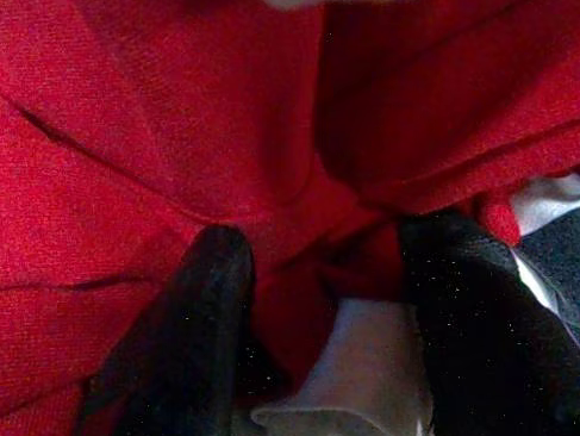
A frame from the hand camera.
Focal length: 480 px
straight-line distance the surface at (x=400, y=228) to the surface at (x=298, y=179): 2.1 cm
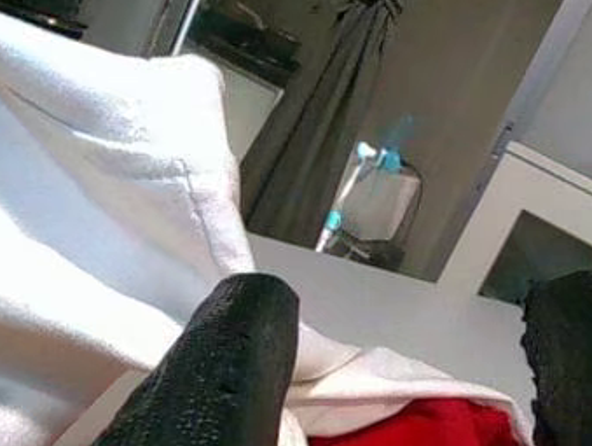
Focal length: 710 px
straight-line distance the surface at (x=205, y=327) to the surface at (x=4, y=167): 9.8 cm
